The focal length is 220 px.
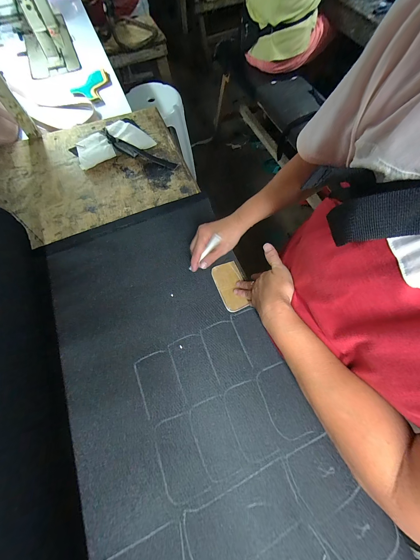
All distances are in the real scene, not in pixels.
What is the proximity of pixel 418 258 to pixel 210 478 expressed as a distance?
0.399 metres

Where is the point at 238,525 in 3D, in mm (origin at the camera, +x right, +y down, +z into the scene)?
(40, 348, 338)

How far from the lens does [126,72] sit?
1.600m

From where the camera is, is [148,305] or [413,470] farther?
[148,305]

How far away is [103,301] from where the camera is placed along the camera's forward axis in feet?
1.452

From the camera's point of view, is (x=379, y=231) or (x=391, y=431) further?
(x=391, y=431)

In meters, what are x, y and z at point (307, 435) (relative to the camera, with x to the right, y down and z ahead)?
(0.154, 0.246, 0.371)

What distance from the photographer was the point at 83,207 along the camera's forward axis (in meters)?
0.517

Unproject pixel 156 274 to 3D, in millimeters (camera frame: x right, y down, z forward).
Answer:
(-118, -15, 467)

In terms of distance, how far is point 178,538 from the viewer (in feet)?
1.087

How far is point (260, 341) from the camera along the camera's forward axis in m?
0.421

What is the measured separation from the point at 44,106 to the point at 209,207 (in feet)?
2.247

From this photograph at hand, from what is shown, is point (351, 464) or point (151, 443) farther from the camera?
point (151, 443)

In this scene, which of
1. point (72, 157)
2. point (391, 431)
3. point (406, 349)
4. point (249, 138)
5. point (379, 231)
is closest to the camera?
point (379, 231)

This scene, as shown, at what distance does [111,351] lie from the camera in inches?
16.15

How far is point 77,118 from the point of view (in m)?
0.710

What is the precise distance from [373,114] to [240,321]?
1.127ft

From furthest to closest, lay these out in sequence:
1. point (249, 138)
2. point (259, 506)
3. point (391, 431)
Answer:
1. point (249, 138)
2. point (259, 506)
3. point (391, 431)

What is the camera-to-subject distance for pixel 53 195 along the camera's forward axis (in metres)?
0.528

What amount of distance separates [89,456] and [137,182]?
0.566 meters

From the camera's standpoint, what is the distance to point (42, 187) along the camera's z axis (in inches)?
21.08

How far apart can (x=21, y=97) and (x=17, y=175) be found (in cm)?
33.5

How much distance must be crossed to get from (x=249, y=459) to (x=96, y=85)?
3.616 feet
